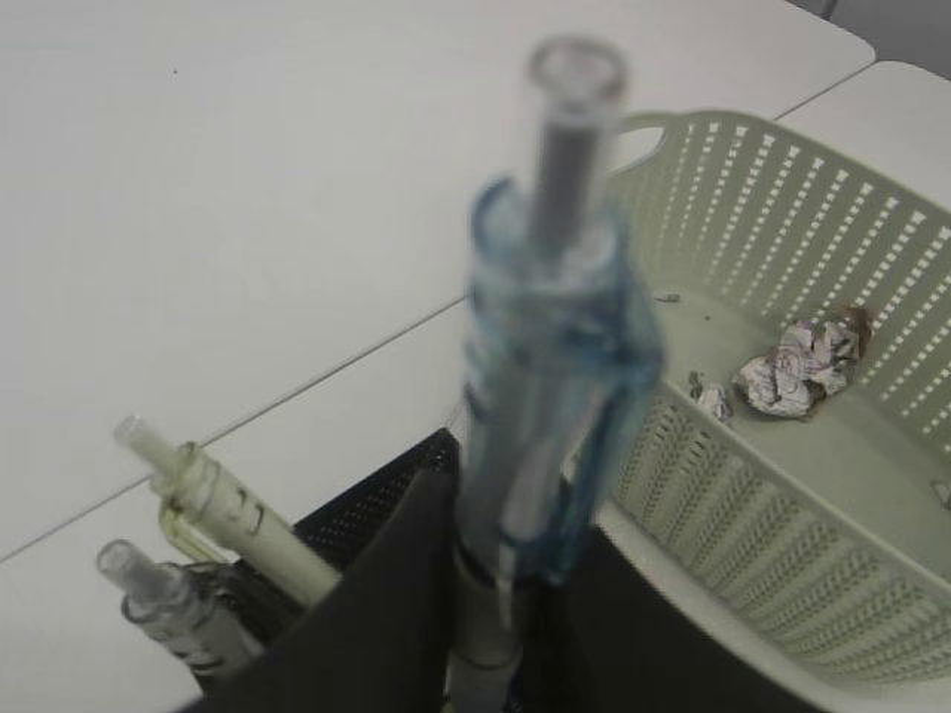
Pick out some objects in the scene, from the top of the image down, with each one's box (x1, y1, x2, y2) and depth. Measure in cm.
- beige plastic basket: [614, 111, 951, 682]; 19.3 cm
- crumpled paper: [734, 306, 871, 419]; 32.1 cm
- crumpled paper: [688, 371, 733, 423]; 27.7 cm
- black mesh basket: [218, 429, 459, 646]; 16.2 cm

